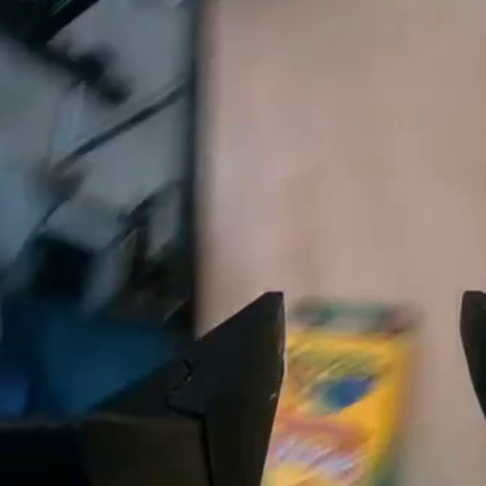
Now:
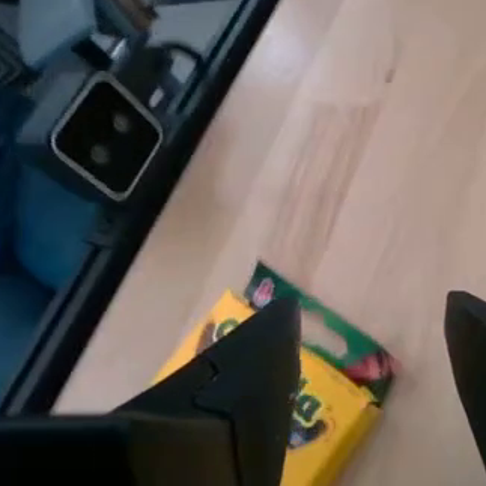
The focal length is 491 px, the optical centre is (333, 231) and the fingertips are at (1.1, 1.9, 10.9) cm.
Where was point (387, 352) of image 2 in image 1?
[406, 306]
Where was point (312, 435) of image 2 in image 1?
[369, 384]
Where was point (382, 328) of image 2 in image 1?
[397, 298]
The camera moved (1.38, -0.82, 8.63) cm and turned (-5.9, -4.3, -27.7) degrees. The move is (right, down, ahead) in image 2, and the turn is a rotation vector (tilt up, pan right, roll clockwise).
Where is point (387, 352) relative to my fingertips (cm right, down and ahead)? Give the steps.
Same point in image 1: (406, 306)
Lens distortion: small
Corrected for the turn = (406, 306) rotated by (5.9, 4.3, 27.7) degrees = (410, 291)
Shift in y = 291 - 352 = -61 px
Pixels from centre = 291 - 231 = 60 px
Depth = (focal length * move down - pixels from centre * move ahead) / shift = (491 * (-0.82) - 60 * 8.63) / (-61) = (-402.62 - 517.8) / (-61) = -920.42 / (-61) = 15.1 cm
Right of the camera = (x - centre x) * depth / focal length = (387 - 333) * 15.1 / 491 = 1.7 cm
Down from the camera = (y - centre y) * depth / focal length = (352 - 231) * 15.1 / 491 = 3.7 cm
From the fingertips = (right, down, depth) - fingertips = (1.7, 3.7, 15.1) - (1.1, 1.9, 10.9) = (0.6, 1.8, 4.2) cm
If I closed now, would that point be between the fingertips? no
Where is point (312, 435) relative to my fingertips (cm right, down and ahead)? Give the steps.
Same point in image 1: (369, 384)
Lens distortion: small
Corrected for the turn = (369, 384) rotated by (5.9, 4.3, 27.7) degrees = (342, 340)
Shift in y = 340 - 435 = -95 px
Pixels from centre = 340 - 231 = 109 px
Depth = (focal length * move down - pixels from centre * move ahead) / shift = (491 * (-0.82) - 109 * 8.63) / (-95) = (-402.62 - 940.67) / (-95) = -1343.29 / (-95) = 14.1 cm
Right of the camera = (x - centre x) * depth / focal length = (312 - 333) * 14.1 / 491 = -0.6 cm
Down from the camera = (y - centre y) * depth / focal length = (435 - 231) * 14.1 / 491 = 5.9 cm
From the fingertips = (right, down, depth) - fingertips = (-0.6, 5.9, 14.1) - (1.1, 1.9, 10.9) = (-1.7, 4.0, 3.2) cm
If I closed now, would that point be between the fingertips? no
